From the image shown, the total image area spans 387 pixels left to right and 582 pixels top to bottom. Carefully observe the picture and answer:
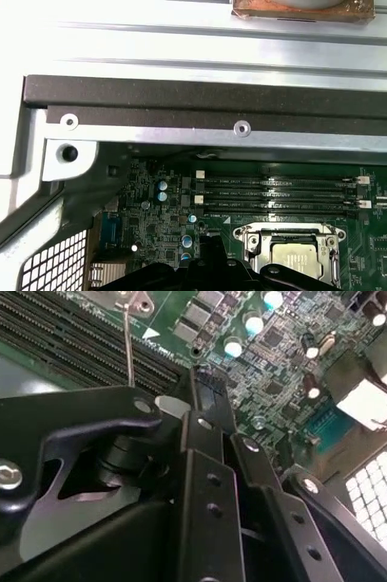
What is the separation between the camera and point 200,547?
7.5 centimetres

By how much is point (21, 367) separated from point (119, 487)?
12.9cm

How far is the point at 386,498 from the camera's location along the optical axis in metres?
0.172

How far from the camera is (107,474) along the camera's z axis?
11.4cm

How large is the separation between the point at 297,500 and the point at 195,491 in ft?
0.099

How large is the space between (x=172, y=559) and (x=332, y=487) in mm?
148

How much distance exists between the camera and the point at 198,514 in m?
0.083

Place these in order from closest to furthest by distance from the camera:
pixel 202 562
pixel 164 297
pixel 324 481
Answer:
pixel 202 562 → pixel 164 297 → pixel 324 481

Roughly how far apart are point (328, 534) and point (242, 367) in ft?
0.366

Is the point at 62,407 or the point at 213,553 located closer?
the point at 213,553

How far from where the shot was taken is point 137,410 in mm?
112

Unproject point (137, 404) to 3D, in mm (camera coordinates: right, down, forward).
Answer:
(-15, -9, 114)

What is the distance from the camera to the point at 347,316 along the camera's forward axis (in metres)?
0.187

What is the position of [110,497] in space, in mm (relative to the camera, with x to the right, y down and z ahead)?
(-23, 17, 116)

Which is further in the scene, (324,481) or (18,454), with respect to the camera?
(324,481)

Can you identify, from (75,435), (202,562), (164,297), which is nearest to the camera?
(202,562)

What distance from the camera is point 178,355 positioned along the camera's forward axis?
20.3cm

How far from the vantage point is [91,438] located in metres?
0.101

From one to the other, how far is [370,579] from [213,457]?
0.154 feet

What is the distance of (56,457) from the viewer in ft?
0.303

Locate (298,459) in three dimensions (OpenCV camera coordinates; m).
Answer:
(0.053, 0.012, 0.215)

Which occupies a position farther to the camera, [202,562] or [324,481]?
[324,481]

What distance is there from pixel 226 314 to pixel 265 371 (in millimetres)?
36
